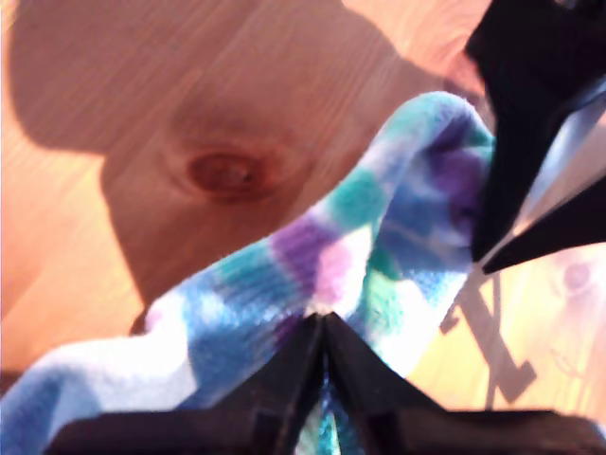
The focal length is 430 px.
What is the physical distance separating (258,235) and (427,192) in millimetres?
61

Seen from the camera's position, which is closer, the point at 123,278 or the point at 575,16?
the point at 575,16

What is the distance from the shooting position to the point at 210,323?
11.9cm

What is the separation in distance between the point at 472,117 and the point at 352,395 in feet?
0.354

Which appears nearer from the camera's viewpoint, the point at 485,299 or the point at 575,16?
the point at 575,16

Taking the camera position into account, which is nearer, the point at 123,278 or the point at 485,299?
the point at 123,278

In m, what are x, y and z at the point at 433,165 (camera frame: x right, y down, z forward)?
(0.042, -0.025, 0.150)

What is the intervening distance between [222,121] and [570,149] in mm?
107

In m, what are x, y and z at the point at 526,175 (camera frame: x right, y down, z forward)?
(0.061, -0.017, 0.122)

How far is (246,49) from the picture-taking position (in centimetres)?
14.4

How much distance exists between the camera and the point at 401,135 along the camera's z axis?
0.447 feet

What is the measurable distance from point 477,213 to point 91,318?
0.414 ft

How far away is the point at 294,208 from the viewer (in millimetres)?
142

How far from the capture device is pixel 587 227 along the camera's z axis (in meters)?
0.118

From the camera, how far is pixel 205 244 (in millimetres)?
129

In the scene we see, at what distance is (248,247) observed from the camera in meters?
0.128

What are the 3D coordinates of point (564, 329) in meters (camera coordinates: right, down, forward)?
(0.104, 0.039, 0.179)

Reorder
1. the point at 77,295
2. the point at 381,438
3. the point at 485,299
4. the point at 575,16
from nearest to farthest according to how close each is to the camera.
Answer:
1. the point at 381,438
2. the point at 575,16
3. the point at 77,295
4. the point at 485,299

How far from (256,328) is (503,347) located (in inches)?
3.94

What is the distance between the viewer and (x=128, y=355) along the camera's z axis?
4.36 inches

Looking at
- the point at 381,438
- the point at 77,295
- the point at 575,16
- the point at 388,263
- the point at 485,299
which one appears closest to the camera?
the point at 381,438

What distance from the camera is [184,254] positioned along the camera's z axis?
0.126m
